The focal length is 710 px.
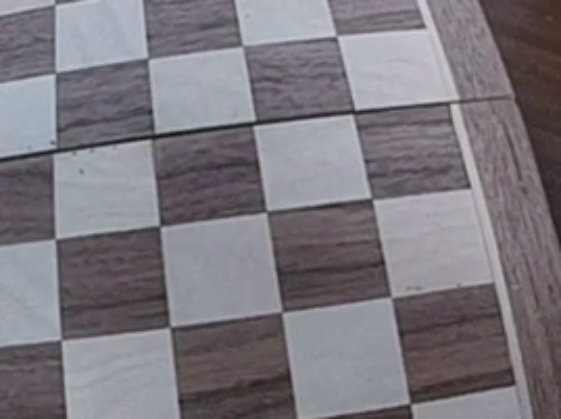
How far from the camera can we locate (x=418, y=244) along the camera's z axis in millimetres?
199

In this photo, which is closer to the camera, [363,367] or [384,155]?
[363,367]

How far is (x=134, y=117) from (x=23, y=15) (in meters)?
0.061

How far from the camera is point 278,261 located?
19.6cm

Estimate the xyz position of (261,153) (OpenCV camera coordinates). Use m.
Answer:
(-0.005, -0.017, 0.208)

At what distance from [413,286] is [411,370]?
0.023m

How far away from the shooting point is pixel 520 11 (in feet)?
0.872

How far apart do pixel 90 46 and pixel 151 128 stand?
3.9cm

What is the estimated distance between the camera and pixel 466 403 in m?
0.182

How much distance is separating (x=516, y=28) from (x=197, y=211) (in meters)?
0.150

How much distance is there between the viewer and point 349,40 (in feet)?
0.739

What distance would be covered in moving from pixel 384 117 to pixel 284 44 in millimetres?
40

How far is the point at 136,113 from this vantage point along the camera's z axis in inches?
8.38

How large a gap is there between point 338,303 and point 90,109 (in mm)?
96

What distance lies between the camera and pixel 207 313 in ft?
0.622

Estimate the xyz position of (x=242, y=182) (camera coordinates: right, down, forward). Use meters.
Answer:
(-0.011, -0.008, 0.205)

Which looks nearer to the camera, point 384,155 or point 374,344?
point 374,344

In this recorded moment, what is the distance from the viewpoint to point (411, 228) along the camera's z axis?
7.90 inches

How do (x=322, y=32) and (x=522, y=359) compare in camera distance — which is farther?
(x=322, y=32)

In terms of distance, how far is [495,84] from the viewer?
221 mm

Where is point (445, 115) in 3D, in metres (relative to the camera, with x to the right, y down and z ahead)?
(0.051, -0.029, 0.216)
